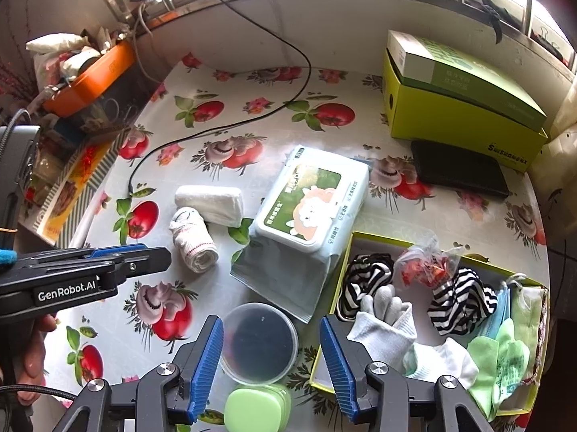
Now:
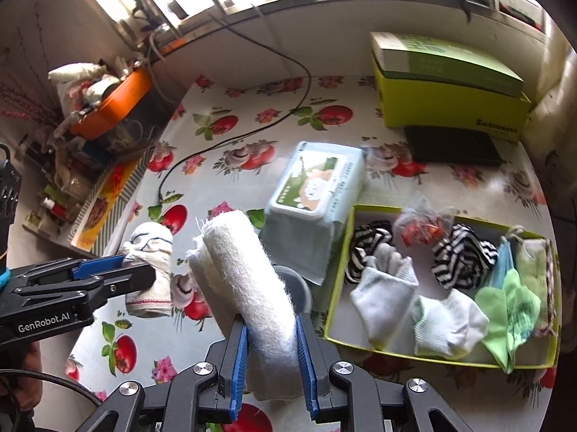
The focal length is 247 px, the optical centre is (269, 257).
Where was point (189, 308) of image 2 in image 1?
[158, 325]
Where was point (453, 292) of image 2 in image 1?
[448, 340]
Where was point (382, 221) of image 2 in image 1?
[383, 254]
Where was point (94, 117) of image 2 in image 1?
[68, 94]
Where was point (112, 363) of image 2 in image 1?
[78, 372]
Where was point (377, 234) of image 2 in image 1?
[376, 269]
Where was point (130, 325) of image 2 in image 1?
[95, 334]
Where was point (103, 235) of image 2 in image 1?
[68, 226]
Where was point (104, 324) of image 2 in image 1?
[69, 328]
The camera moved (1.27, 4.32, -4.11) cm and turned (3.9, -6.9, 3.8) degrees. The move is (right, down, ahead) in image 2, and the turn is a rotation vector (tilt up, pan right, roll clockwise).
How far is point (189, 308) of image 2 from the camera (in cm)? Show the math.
Same point in image 1: (158, 325)
Lens distortion: too large to triangulate
Depth by eye ≈ 33.4 cm
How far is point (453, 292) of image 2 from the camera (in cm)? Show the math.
Same point in image 1: (448, 340)
Lens distortion: too large to triangulate
Depth by eye ≈ 19.0 cm
